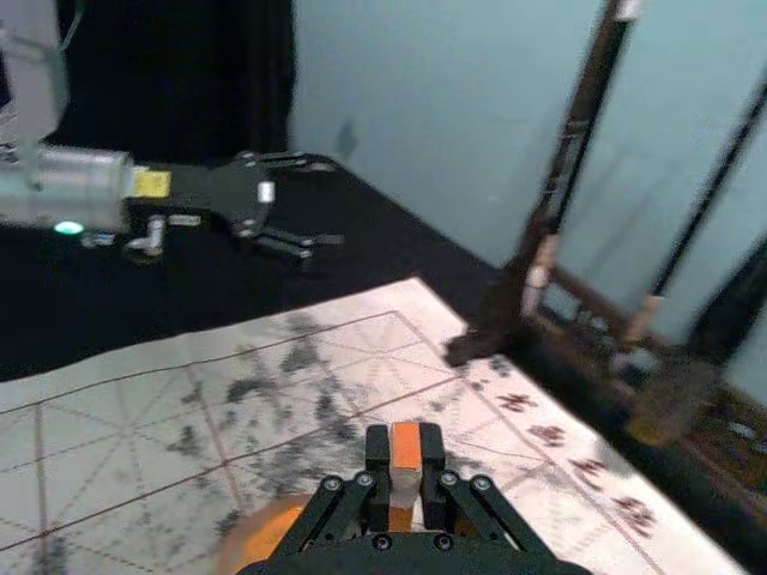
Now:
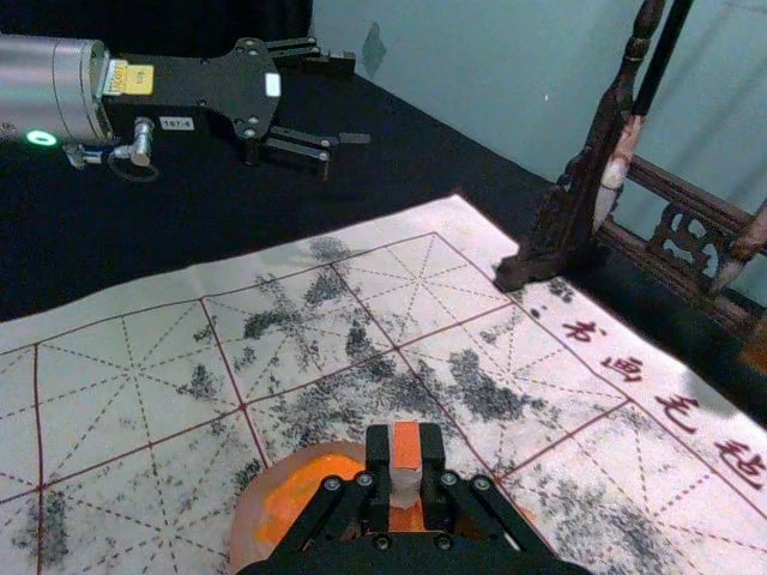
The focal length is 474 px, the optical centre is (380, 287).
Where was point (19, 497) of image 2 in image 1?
[24, 543]
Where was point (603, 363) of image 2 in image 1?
[530, 430]
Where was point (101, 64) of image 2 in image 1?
[127, 171]
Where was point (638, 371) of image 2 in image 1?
[558, 438]
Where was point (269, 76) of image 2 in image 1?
[264, 185]
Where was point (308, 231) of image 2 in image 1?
[284, 306]
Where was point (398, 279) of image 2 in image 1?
[362, 353]
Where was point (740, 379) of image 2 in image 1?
[638, 445]
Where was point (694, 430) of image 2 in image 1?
[599, 488]
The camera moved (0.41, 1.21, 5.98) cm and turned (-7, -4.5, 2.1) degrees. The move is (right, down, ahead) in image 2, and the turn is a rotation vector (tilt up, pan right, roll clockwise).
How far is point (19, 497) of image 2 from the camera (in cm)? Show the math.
Match in image 1: (24, 543)
Lens distortion: small
Without the rotation = (24, 543) rotated by (7, 4.5, -2.1) degrees = (104, 473)
Parallax in x = 104 - 19 = 85 px
Pixels from centre = 104 - 380 = -276 px
Depth = (focal length * move right - pixels from centre * move ahead) / parallax = (474 * 0.41 - (-276) * 5.98) / 85 = (194.34 - (-1650.48)) / 85 = 1844.82 / 85 = 21.7 cm
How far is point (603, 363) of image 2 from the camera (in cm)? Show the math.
Match in image 1: (530, 430)
Lens distortion: small
Without the rotation = (530, 430) rotated by (7, 4.5, -2.1) degrees = (571, 366)
Parallax in x = 571 - 603 = -32 px
Pixels from centre = 571 - 380 = 191 px
Depth = (focal length * move right - pixels from centre * move ahead) / parallax = (474 * 0.41 - 191 * 5.98) / (-32) = (194.34 - 1142.18) / (-32) = -947.84 / (-32) = 29.6 cm
